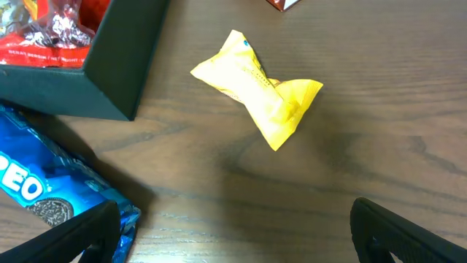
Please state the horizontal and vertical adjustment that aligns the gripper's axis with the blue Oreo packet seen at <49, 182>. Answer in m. 0.13 m left, 0.03 m down
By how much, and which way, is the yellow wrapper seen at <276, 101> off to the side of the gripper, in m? 0.03 m right
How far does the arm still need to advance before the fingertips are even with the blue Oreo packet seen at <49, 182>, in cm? 6 cm
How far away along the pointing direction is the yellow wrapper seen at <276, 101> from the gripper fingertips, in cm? 11 cm
